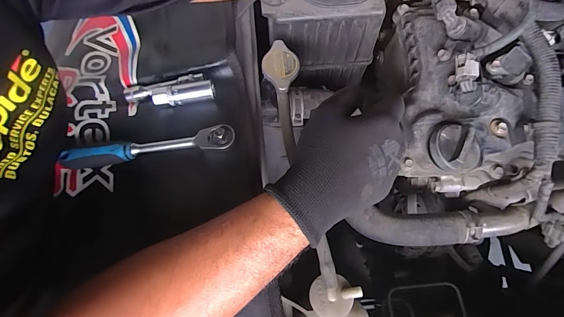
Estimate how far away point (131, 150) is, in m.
0.333
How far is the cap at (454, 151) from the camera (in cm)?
35.7
